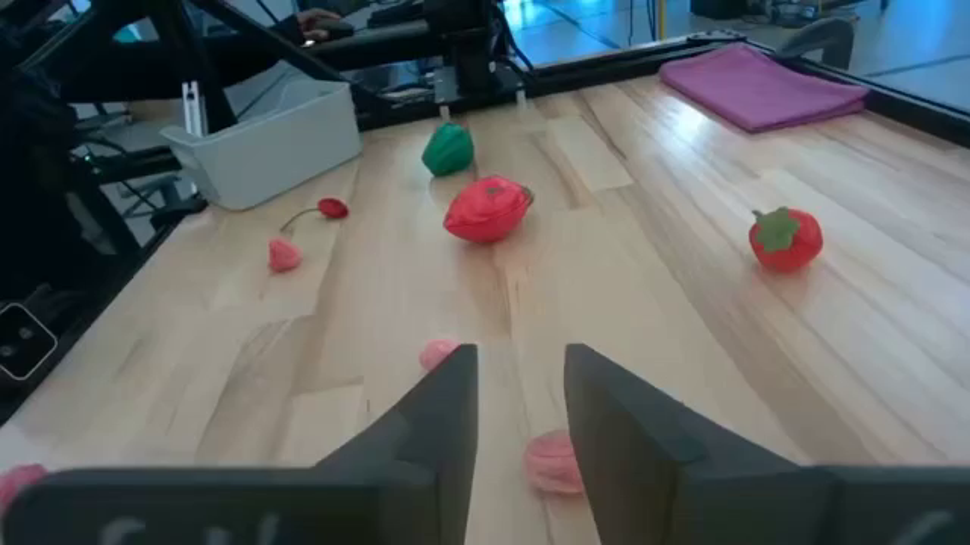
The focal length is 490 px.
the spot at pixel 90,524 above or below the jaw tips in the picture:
below
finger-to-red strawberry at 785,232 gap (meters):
0.250
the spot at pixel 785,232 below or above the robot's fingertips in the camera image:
above
